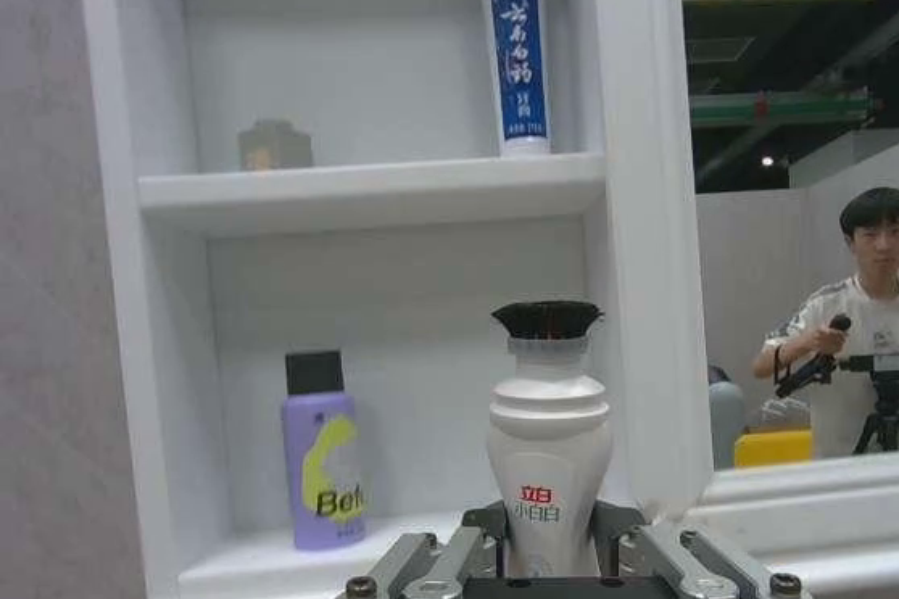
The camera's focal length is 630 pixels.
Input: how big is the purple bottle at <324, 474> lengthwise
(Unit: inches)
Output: roughly 4.6 inches
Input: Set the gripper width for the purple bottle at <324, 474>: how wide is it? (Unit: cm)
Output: roughly 4.0 centimetres
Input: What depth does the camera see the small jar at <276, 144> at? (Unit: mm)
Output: roughly 384 millimetres
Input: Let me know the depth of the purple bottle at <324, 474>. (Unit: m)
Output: roughly 0.378 metres
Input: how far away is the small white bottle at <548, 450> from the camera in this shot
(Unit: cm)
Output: roughly 20.6 centimetres
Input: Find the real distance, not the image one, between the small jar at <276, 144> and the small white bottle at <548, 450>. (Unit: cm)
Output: roughly 29.1 centimetres
